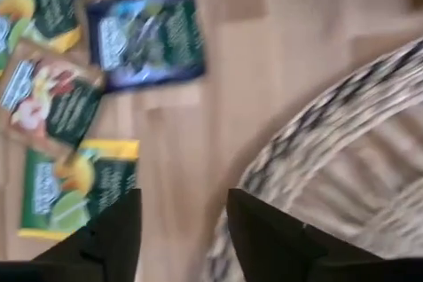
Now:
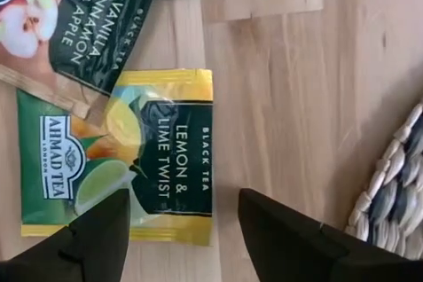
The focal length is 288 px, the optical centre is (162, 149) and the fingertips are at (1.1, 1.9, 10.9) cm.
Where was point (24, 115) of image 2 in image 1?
[28, 162]
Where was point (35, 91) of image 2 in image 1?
[36, 148]
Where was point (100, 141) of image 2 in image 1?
[69, 179]
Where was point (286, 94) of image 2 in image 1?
[179, 154]
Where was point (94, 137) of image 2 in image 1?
[66, 177]
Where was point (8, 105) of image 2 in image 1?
[19, 155]
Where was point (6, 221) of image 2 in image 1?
[11, 226]
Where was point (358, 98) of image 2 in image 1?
[221, 158]
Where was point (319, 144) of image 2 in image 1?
[198, 185]
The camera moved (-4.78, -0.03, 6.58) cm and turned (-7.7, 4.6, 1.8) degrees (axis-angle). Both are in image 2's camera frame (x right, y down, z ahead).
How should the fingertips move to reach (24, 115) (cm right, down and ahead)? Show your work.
Match in image 1: (28, 162)
Lens distortion: small
Without the rotation = (28, 162) rotated by (7.7, -4.6, -1.8) degrees = (-2, 128)
Disparity in x = -2 - 24 = -26 px
Pixels from centre = -2 - 162 = -164 px
Depth = (focal length * move right - pixels from centre * move ahead) / disparity = (288 * (-4.78) - (-164) * 6.58) / (-26) = (-1376.64 - (-1079.12)) / (-26) = -297.52 / (-26) = 11.4 cm
Right of the camera = (x - centre x) * depth / focal length = (24 - 162) * 11.4 / 288 = -5.5 cm
Down from the camera = (y - centre y) * depth / focal length = (115 - 149) * 11.4 / 288 = -1.3 cm
From the fingertips = (right, down, depth) - fingertips = (-5.5, -1.3, 11.4) - (1.1, 1.9, 10.9) = (-6.6, -3.2, 0.5) cm
Between the fingers? no
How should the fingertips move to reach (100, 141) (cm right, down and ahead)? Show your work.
Match in image 1: (69, 179)
Lens distortion: small
Without the rotation = (69, 179) rotated by (7.7, -4.6, -1.8) degrees = (44, 144)
Disparity in x = 44 - 100 = -56 px
Pixels from centre = 44 - 162 = -118 px
Depth = (focal length * move right - pixels from centre * move ahead) / disparity = (288 * (-4.78) - (-118) * 6.58) / (-56) = (-1376.64 - (-776.44)) / (-56) = -600.2 / (-56) = 10.7 cm
Right of the camera = (x - centre x) * depth / focal length = (100 - 162) * 10.7 / 288 = -2.3 cm
Down from the camera = (y - centre y) * depth / focal length = (141 - 149) * 10.7 / 288 = -0.3 cm
From the fingertips = (right, down, depth) - fingertips = (-2.3, -0.3, 10.7) - (1.1, 1.9, 10.9) = (-3.4, -2.2, -0.2) cm
Between the fingers? no
